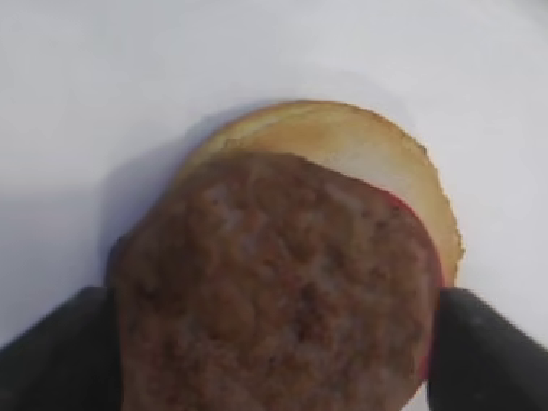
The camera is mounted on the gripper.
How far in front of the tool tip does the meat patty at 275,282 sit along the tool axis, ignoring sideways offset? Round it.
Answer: 0.05 m
